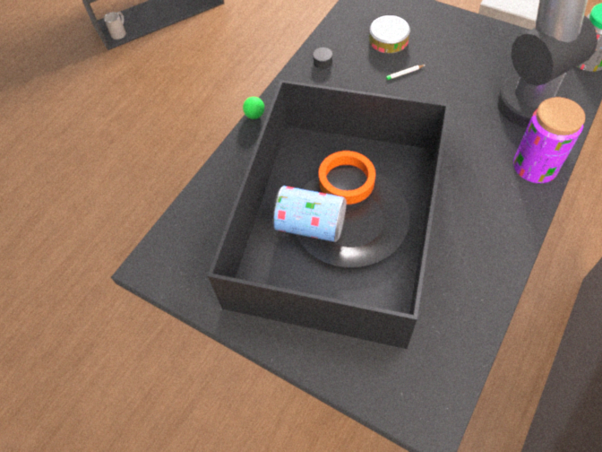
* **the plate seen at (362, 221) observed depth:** 38 in.
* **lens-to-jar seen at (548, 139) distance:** 35 in.
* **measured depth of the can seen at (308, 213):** 35 in.
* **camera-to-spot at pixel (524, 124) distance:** 42 in.
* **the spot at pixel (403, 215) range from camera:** 38 in.
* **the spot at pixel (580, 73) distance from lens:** 45 in.
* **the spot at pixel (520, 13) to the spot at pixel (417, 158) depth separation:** 38 in.
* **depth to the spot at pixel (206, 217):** 39 in.
